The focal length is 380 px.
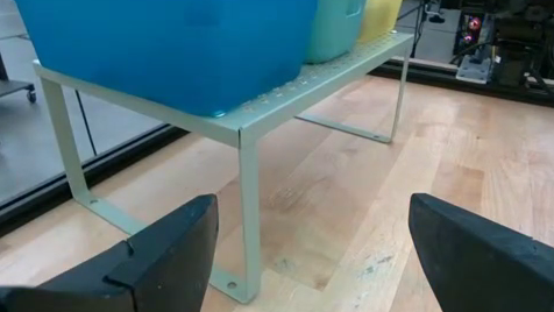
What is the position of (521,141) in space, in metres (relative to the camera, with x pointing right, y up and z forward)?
(0.324, 0.019, 0.491)

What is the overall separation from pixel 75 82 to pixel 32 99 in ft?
9.821

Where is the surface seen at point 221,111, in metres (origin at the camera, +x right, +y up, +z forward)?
(-0.030, 0.025, 0.206)

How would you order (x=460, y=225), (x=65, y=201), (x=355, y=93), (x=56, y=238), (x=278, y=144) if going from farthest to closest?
1. (x=355, y=93)
2. (x=278, y=144)
3. (x=65, y=201)
4. (x=56, y=238)
5. (x=460, y=225)

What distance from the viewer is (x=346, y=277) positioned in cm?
28.6

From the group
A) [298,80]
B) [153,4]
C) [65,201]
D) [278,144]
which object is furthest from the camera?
[278,144]

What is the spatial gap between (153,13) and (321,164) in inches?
11.23

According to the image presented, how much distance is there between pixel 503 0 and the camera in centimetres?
44.9

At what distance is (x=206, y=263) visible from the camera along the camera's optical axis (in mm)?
95

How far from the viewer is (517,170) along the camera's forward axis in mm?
429

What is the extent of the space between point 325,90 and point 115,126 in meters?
2.424

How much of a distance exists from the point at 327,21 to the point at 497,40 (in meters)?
0.468

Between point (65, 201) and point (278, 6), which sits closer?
point (278, 6)

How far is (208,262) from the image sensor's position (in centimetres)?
9.8

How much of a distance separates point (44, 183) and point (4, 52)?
4117mm

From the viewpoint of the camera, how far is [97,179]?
0.391 metres

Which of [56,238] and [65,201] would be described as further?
[65,201]

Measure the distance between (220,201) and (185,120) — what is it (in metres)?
0.169

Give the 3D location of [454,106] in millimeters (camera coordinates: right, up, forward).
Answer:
(282, 79, 593)

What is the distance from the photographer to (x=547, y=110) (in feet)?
1.932

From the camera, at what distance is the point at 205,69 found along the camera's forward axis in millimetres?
188

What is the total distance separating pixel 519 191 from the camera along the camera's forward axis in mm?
391

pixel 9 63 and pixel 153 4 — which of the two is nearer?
pixel 153 4
